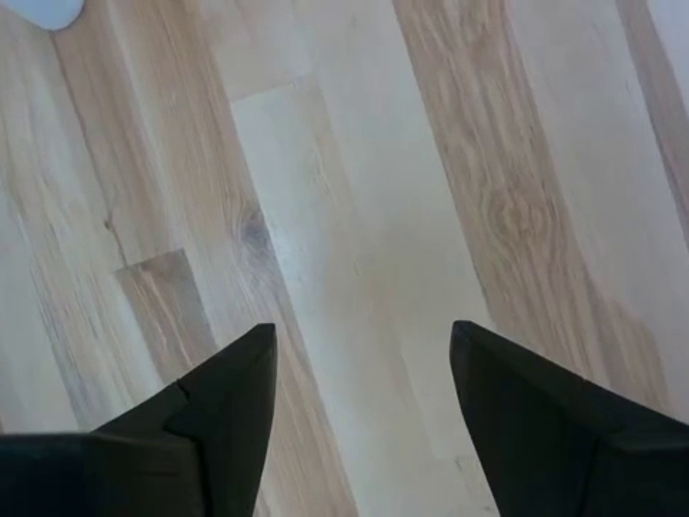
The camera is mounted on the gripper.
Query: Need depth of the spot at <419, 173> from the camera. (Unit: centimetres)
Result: Looks like 21.7 centimetres.
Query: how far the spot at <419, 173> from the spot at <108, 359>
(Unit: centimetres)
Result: Roughly 18.2 centimetres.
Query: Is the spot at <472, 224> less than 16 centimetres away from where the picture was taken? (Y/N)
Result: N.
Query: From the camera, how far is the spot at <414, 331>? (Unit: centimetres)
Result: Around 22.0 centimetres.
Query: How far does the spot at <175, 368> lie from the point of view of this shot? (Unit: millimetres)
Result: Estimated at 230 millimetres.
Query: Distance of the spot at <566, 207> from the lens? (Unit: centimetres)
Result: The spot at <566, 207> sits about 21.3 centimetres away.
